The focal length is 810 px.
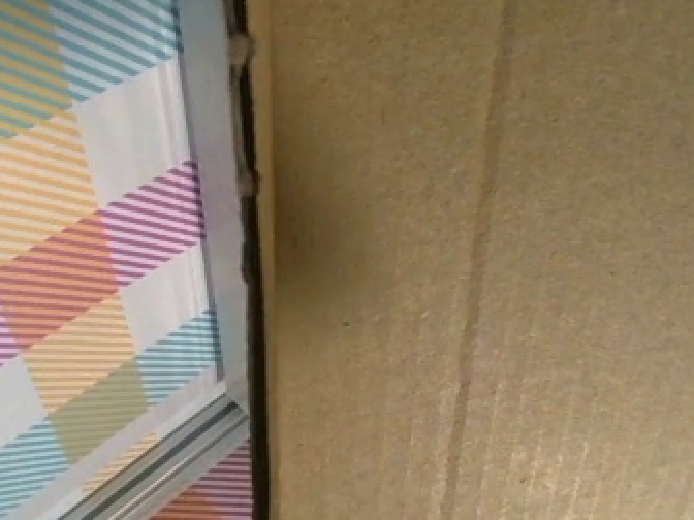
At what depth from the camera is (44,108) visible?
45.6cm

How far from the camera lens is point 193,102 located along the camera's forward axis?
52.8 centimetres

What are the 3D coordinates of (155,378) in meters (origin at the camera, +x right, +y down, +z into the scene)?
(-0.171, 0.106, 0.711)

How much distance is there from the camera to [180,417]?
0.782 meters

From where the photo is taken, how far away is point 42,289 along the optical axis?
0.540 meters

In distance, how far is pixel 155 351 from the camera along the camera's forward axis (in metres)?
0.687

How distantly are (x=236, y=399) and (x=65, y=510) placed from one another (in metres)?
0.194

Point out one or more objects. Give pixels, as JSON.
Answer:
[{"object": "sheet", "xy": [631, 186]}]

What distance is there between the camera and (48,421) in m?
0.631

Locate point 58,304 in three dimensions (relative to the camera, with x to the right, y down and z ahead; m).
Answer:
(-0.206, 0.032, 0.561)

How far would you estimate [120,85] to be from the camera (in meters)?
0.491

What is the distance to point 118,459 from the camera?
743mm
